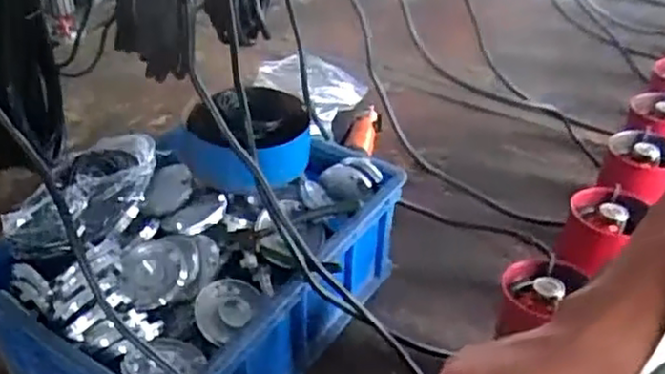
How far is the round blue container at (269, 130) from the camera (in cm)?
77.3
